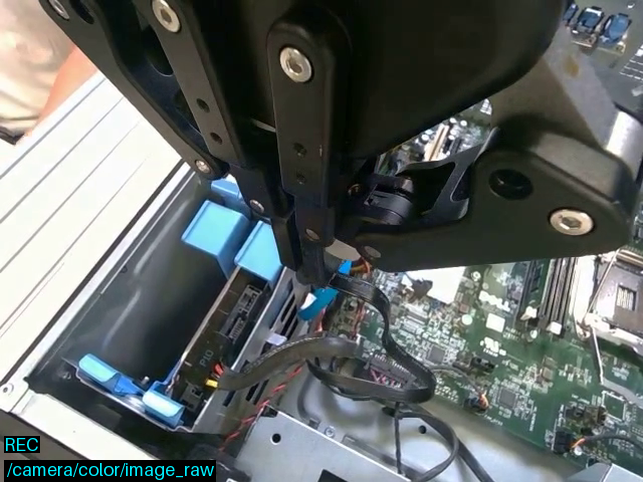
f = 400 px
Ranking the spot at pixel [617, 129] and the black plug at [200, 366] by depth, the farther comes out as the black plug at [200, 366].
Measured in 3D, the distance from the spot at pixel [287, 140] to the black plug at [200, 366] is 124 millimeters.
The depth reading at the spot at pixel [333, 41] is 61 millimeters.
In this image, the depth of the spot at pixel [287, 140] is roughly 84 millimeters.
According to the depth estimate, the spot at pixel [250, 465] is 203 millimeters from the camera.
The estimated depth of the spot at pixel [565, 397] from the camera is 302 millimeters.
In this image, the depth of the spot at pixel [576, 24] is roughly 335 millimeters.
